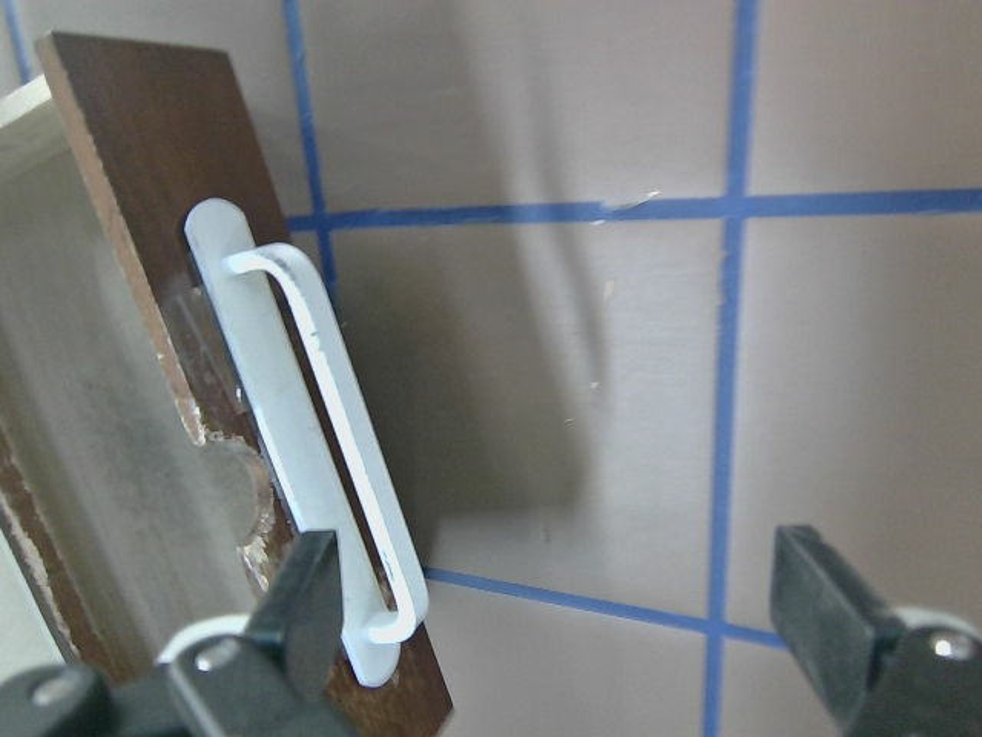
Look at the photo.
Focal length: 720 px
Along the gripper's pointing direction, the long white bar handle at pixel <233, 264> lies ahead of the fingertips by 0.106m.
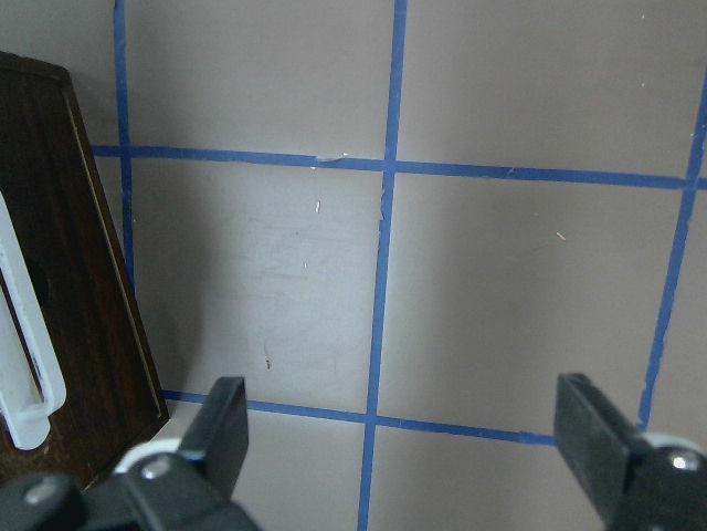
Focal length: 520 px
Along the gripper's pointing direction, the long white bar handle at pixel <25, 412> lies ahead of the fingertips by 0.156m.
